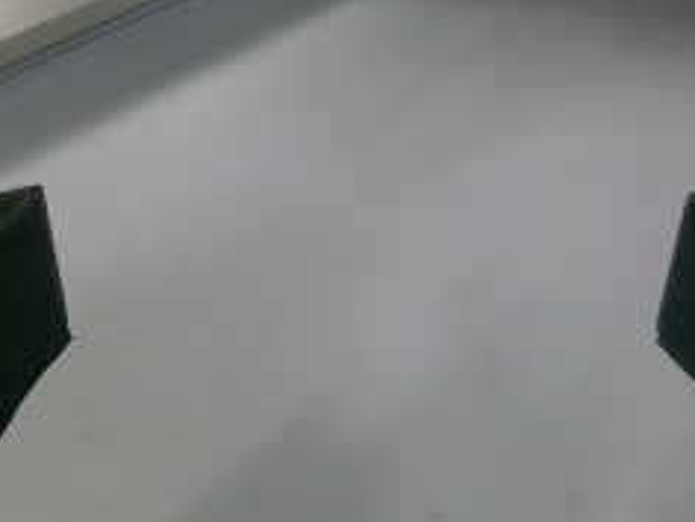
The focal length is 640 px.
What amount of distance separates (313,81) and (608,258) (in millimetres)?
113

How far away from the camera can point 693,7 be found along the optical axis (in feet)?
0.838

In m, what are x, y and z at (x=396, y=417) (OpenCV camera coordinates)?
(0.011, 0.036, 0.149)

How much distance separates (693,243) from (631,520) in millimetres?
75

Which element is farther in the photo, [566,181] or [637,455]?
[566,181]

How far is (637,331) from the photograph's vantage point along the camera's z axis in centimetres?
16.5

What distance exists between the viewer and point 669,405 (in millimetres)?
153

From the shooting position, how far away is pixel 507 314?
0.167 m

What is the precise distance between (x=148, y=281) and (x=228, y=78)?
0.290 feet

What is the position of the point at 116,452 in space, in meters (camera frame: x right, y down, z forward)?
(-0.052, 0.043, 0.142)

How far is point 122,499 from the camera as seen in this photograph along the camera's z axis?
0.448 ft

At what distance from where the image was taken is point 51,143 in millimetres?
202

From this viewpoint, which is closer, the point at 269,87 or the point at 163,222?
the point at 163,222

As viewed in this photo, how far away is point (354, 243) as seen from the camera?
180 mm

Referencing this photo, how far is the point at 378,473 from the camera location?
142 mm

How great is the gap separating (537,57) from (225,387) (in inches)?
6.49

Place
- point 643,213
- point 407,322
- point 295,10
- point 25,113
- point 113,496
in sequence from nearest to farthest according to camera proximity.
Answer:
point 113,496
point 407,322
point 643,213
point 25,113
point 295,10

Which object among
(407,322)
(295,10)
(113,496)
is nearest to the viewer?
(113,496)

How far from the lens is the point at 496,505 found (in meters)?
0.138

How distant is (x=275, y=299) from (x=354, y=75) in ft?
0.321

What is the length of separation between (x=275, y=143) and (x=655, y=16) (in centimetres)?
16.3

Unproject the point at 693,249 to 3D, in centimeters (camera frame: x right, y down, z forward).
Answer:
(4.7, -0.2, 9.0)
